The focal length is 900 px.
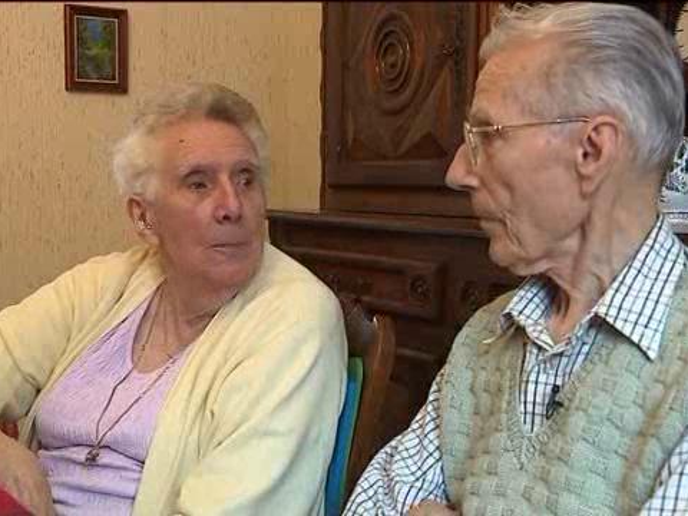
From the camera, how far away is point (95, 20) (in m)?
3.23

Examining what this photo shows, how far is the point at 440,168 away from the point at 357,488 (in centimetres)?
107

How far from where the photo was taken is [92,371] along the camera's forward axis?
1.49 m

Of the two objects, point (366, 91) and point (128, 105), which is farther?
point (128, 105)

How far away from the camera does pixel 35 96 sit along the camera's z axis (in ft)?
10.3

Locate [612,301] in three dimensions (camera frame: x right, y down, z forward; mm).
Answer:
(286, 47, 966)

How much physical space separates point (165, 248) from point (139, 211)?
0.09 meters

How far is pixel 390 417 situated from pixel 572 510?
1.13 metres

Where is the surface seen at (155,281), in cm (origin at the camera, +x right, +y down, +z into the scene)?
(-34, 4, 159)

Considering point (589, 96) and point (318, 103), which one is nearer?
point (589, 96)

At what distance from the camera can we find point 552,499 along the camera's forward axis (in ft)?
3.20

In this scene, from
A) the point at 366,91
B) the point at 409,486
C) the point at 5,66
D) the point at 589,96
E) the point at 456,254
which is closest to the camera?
the point at 589,96

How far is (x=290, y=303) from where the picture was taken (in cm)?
131

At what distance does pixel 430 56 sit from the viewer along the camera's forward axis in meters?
2.16

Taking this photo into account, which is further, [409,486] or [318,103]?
[318,103]

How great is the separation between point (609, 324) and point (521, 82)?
28 centimetres

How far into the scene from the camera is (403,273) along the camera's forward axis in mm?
2021

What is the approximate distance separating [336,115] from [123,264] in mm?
1037

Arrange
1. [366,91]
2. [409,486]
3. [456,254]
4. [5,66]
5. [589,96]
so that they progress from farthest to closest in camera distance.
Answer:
[5,66] → [366,91] → [456,254] → [409,486] → [589,96]

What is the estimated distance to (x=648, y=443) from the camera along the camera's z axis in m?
0.91

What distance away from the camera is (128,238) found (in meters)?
3.39

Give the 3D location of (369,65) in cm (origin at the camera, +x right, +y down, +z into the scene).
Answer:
(7, -51, 239)

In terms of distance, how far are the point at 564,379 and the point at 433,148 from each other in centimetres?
120
